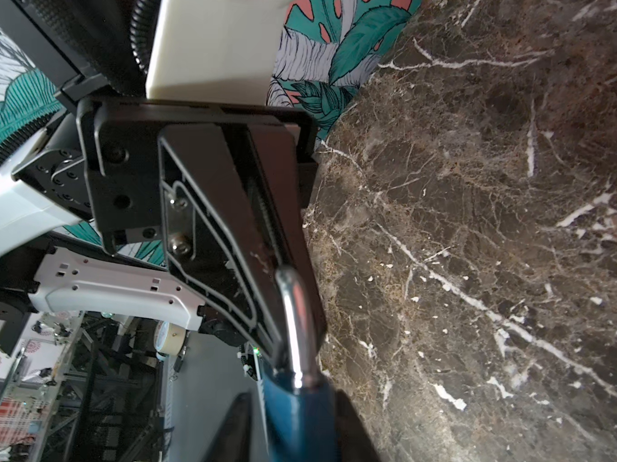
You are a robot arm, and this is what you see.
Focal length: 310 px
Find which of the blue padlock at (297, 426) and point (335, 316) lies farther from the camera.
Point (335, 316).
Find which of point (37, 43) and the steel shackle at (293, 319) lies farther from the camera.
Point (37, 43).
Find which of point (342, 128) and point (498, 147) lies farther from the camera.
Point (342, 128).
